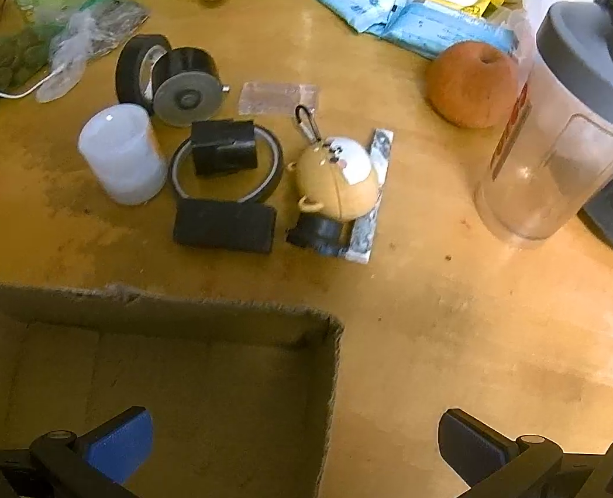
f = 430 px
I need to know: is the spot at pixel x=454, y=256 nearer the camera than the shaker bottle at x=583, y=122 is? no
Depth of the spot at pixel x=183, y=36 from the viewer? No need to be exact. Approximately 17 inches.
Estimate the camera's range to the orange fruit at x=469, y=84. No need to be exact. Roughly 13 inches from the viewpoint.
Work out whether the white plastic cup at x=122, y=154 or the spot at pixel x=97, y=62 is the more distant one. The spot at pixel x=97, y=62 is the farther one.
Camera-to-tan round keychain toy at x=336, y=174 range? No need to be exact. About 11 inches.
How far from the white plastic cup at x=122, y=154 is the orange fruit at x=469, y=84? No need to be exact. Best guess: 10 inches.
Out of the flat black case at x=223, y=227 and the spot at pixel x=420, y=103, which is closer in? The flat black case at x=223, y=227 is in front.
Depth to the spot at pixel x=568, y=337, please. No need to be exact. 11 inches or so.
